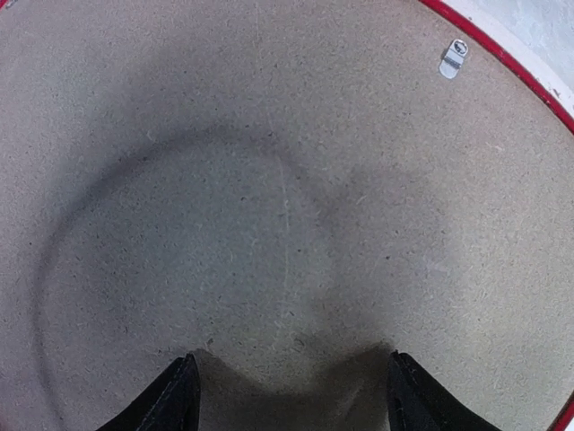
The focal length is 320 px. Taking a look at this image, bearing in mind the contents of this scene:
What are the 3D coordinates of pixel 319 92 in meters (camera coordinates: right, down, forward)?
(0.011, -0.044, 0.107)

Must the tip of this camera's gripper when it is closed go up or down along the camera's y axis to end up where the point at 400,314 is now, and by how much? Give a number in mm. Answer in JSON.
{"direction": "up", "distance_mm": 18}

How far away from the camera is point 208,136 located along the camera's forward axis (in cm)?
10.6

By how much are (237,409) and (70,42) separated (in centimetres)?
17.8

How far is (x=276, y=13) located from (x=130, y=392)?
0.523 feet

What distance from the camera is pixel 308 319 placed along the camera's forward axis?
0.099 meters

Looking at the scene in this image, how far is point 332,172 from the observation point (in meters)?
0.104

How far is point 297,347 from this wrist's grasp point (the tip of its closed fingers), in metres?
0.009

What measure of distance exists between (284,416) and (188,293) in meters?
0.054

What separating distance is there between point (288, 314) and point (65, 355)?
3.66 inches

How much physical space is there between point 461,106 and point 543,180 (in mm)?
49

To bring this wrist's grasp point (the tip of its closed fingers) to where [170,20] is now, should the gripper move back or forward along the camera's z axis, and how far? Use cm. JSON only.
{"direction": "forward", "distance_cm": 1.9}

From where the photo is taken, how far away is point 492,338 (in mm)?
97

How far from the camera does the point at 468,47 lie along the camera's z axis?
110mm

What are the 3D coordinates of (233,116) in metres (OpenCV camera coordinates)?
(-0.019, -0.035, 0.106)

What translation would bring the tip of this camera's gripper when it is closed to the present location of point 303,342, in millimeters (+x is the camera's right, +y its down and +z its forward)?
(4, -9, 4)

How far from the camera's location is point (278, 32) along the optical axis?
0.362ft

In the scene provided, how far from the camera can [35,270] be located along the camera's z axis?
0.333ft

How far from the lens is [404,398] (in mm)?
77

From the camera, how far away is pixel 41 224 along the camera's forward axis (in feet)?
0.339

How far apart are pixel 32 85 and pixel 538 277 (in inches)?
9.63

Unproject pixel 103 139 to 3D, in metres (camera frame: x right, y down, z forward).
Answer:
(-0.072, -0.030, 0.107)
